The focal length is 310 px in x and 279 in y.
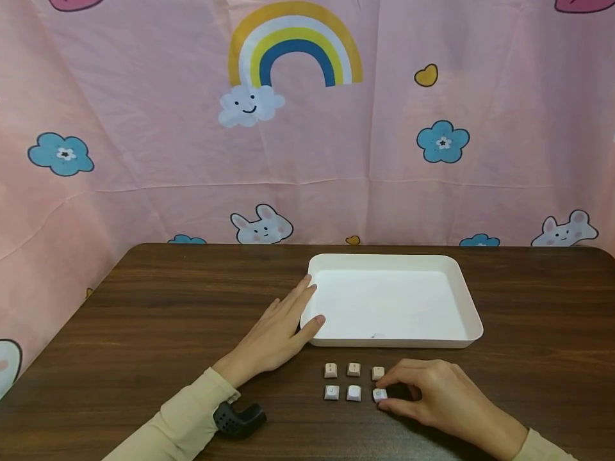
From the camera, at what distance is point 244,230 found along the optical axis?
2.146 ft

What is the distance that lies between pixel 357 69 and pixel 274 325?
0.42 meters

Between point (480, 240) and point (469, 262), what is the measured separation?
76 mm

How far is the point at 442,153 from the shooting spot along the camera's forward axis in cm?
49.6

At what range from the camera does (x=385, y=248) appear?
62.2 cm

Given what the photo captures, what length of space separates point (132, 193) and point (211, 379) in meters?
0.43

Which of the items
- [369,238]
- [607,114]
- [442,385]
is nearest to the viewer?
[442,385]

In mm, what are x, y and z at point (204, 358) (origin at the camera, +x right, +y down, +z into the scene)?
(-148, 207, 471)

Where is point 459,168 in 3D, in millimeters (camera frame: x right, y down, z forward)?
(265, -120, 507)

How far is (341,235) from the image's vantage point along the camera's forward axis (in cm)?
64.1

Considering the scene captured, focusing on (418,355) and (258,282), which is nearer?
(418,355)

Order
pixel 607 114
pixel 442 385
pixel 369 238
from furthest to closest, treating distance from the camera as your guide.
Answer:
pixel 369 238, pixel 607 114, pixel 442 385

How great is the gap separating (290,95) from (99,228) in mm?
485

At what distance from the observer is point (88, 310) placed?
1.885 ft

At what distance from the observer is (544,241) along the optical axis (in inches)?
23.25

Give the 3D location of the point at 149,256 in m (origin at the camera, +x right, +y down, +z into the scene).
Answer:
(-0.320, 0.058, 0.677)

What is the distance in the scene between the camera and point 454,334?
1.464 feet

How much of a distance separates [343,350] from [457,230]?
357 millimetres

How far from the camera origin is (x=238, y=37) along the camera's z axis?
41.7cm

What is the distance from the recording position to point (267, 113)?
0.48 meters

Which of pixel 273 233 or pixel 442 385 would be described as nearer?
pixel 442 385

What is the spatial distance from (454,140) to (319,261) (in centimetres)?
32.3

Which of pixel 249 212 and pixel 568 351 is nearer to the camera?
pixel 568 351
